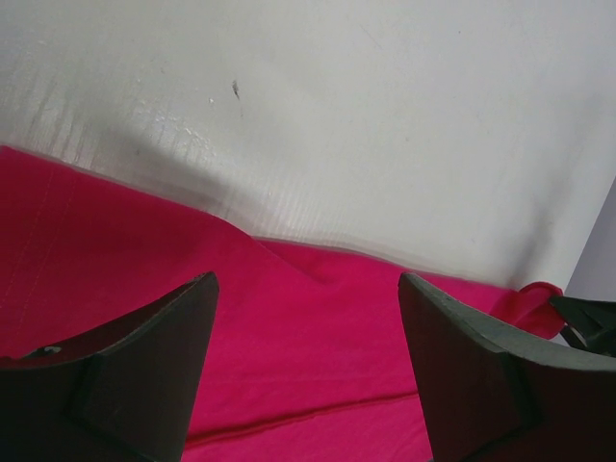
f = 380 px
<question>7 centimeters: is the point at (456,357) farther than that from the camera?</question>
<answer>Yes.</answer>
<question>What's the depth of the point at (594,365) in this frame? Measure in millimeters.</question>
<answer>60 millimeters, roughly.</answer>
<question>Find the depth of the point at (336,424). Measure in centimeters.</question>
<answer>The camera is 30.0 centimeters from the point at (336,424).</answer>
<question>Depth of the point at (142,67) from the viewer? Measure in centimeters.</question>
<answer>About 14.1 centimeters from the camera.</answer>
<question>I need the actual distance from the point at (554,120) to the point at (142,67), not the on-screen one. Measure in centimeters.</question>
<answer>It comes to 44.2 centimeters.</answer>
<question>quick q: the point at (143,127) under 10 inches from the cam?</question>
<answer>Yes.</answer>
